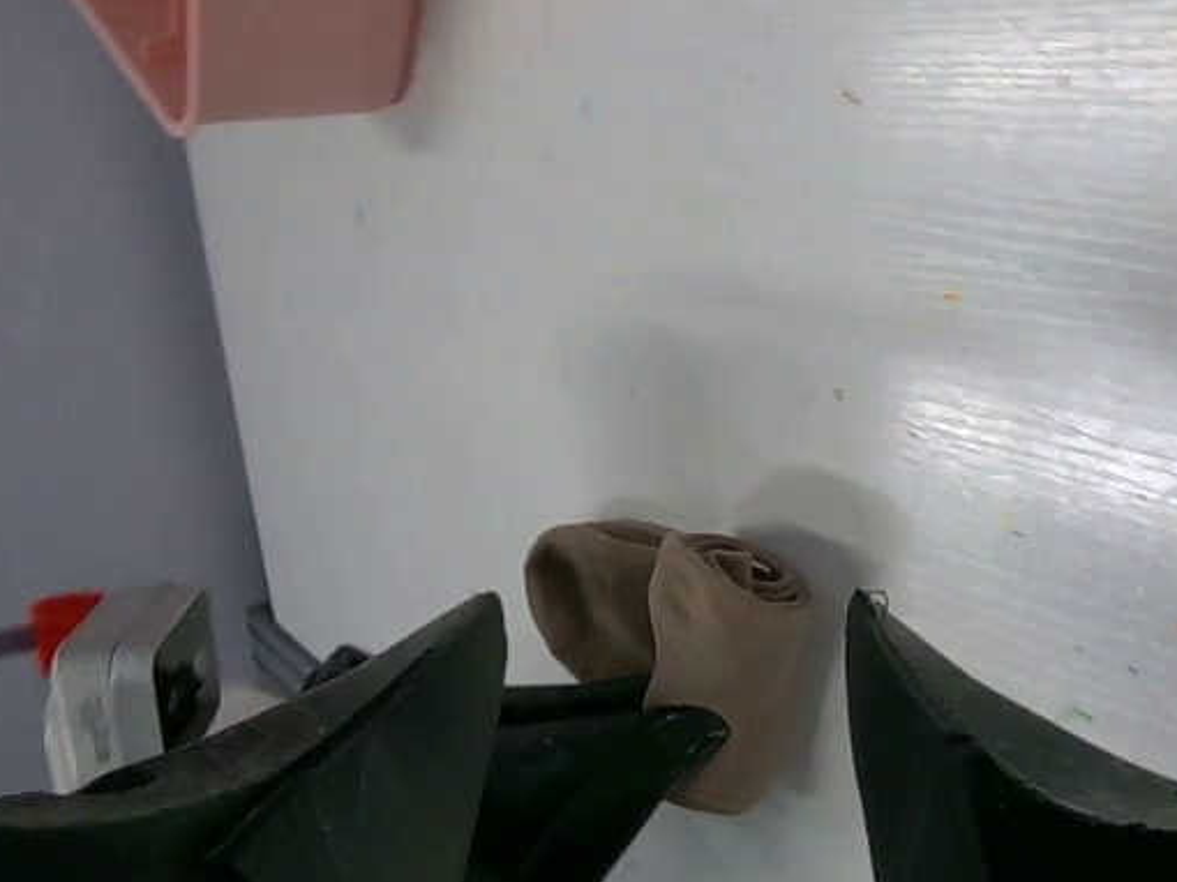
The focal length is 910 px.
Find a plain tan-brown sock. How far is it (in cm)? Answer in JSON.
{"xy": [626, 594], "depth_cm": 31.4}
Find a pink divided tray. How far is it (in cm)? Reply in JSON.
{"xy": [220, 40], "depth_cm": 29.3}
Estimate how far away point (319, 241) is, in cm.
45.6
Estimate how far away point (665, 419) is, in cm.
30.5
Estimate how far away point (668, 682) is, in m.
0.278
